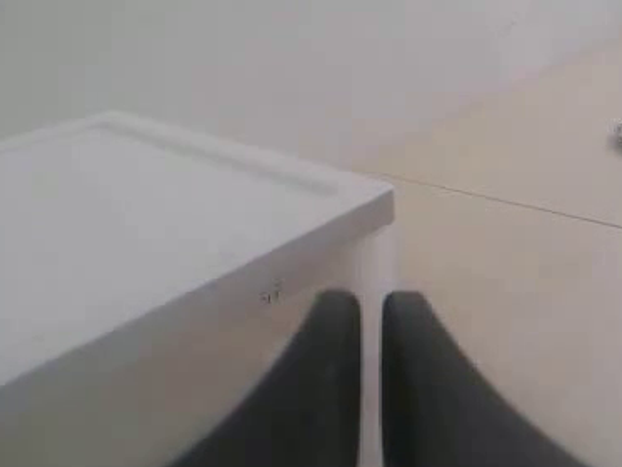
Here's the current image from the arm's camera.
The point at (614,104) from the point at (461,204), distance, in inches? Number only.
17.4
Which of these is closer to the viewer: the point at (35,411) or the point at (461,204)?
point at (35,411)
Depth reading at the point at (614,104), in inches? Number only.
47.9
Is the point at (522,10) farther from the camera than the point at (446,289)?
Yes.
